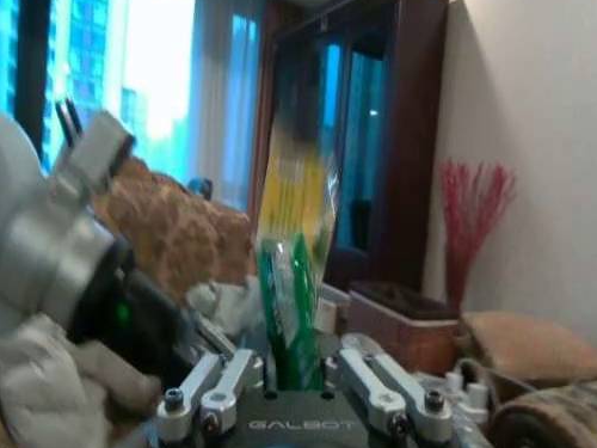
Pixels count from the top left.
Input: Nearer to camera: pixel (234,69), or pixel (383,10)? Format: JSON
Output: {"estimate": "pixel (383,10)"}
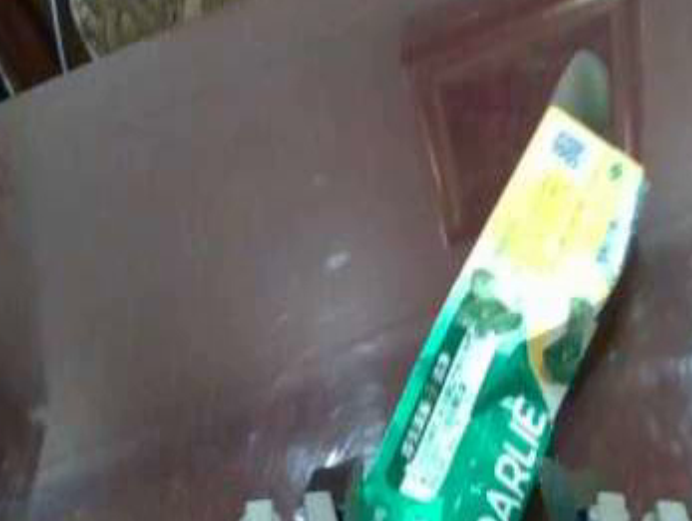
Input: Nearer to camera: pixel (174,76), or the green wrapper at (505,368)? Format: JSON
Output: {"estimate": "green wrapper at (505,368)"}
